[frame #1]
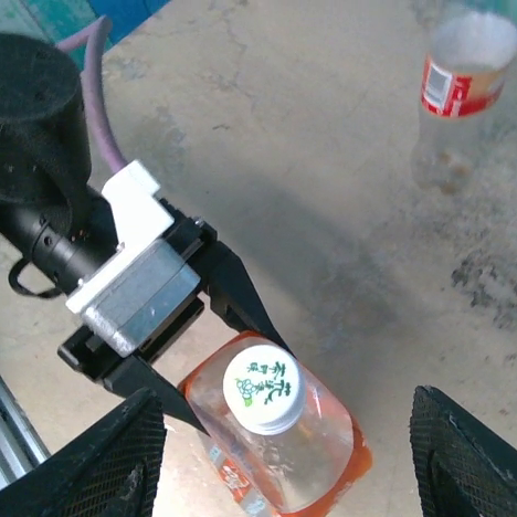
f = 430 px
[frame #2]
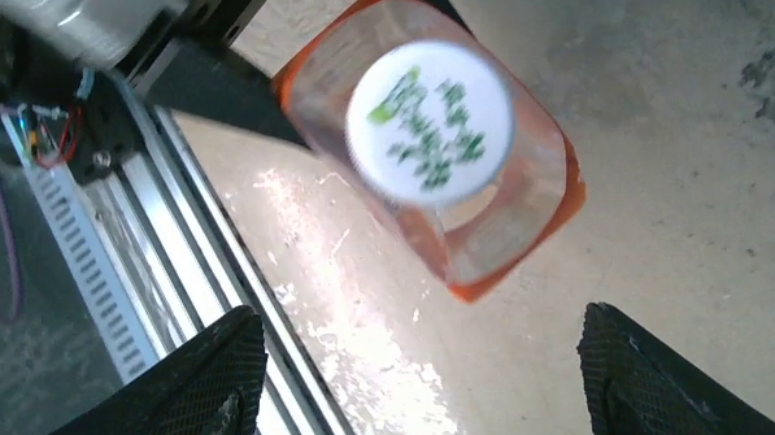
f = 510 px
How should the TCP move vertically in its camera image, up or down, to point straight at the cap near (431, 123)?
up
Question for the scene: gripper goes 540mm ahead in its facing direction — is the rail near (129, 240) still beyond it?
No.
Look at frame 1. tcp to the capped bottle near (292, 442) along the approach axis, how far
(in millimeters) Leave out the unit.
65
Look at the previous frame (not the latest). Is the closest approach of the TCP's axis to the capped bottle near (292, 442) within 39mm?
No.
